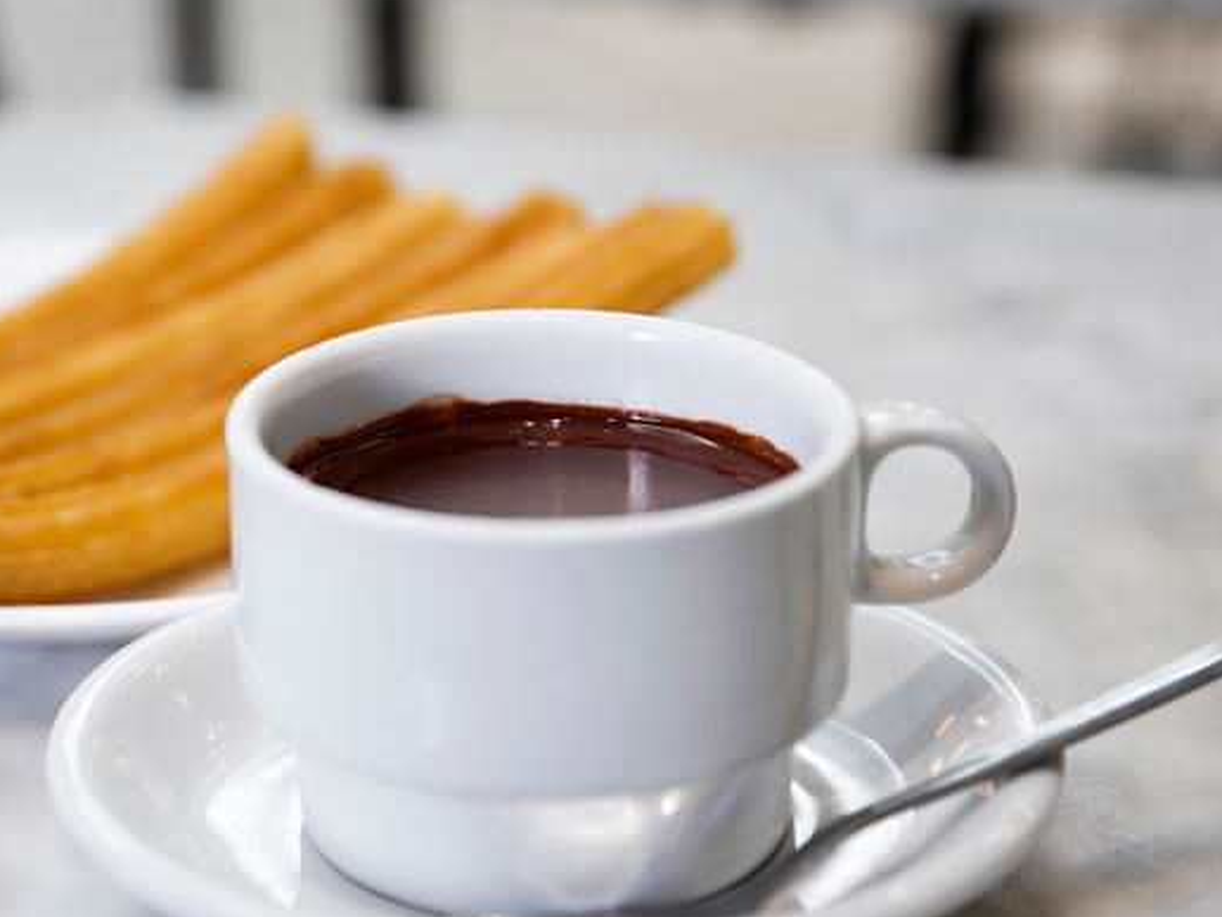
need distance the hot chocolate at column 541, row 458 to the white cup at column 567, row 617
No need to be exact. -> Approximately 6 cm.
Give me the range from the camera to the hot chocolate at column 541, row 458. No need to be exact. -> Approximately 45 cm.
How far back from the lens is the spot at column 91, row 413? No need to be exact. -> Approximately 58 cm.
Distance of the white cup at column 567, row 617 from the lens? No need to be exact. -> Approximately 40 cm.
Depth reading at the metal spoon at column 910, row 794? No need to be exact. -> Approximately 43 cm.
Of the spot at column 391, row 280 and the spot at column 436, row 726, which one is farther from the camera? -> The spot at column 391, row 280.
Tell me the distance from the camera to the spot at column 351, row 399. No need to be exact. -> Approximately 45 cm.
